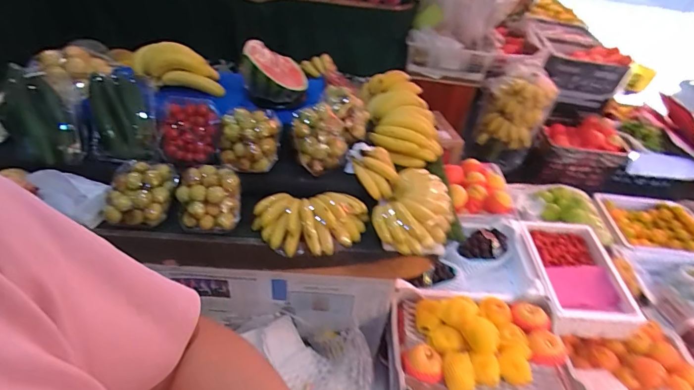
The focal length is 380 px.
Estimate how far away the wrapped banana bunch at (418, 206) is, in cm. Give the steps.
Edges: (413, 168), (413, 254)
Actual size ≈ 20.5 cm
Apparent size = 254 − 168 = 86 px
Distance = focal length × actual size / apparent size = 380 × 20.5 / 86 = 90.6 cm
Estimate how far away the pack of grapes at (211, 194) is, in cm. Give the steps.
Edges: (207, 164), (207, 232)
Actual size ≈ 15.0 cm
Apparent size = 232 − 164 = 68 px
Distance = focal length × actual size / apparent size = 380 × 15.0 / 68 = 83.8 cm
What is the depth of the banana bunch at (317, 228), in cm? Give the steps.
Edges: (252, 223), (367, 221)
Actual size ≈ 26.1 cm
Apparent size = √((367 − 252)² + (223 − 221)²) = 115 px
Distance = focal length × actual size / apparent size = 380 × 26.1 / 115 = 86.2 cm
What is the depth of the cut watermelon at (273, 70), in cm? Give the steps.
Edges: (262, 42), (262, 107)
Actual size ≈ 17.2 cm
Apparent size = 107 − 42 = 65 px
Distance = focal length × actual size / apparent size = 380 × 17.2 / 65 = 100.6 cm
